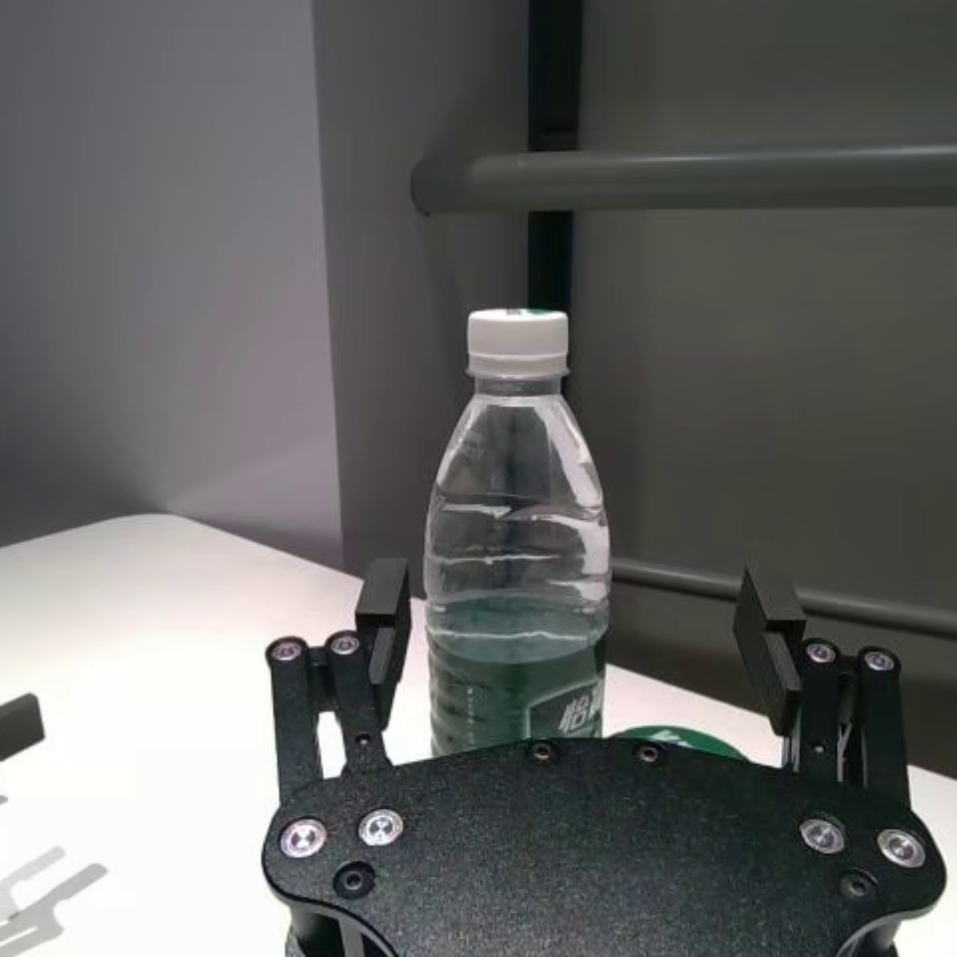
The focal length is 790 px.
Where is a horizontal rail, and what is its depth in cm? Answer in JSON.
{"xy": [778, 178], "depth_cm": 58.6}
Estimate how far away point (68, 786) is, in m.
0.374
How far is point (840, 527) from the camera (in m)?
0.852
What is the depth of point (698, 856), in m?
0.100
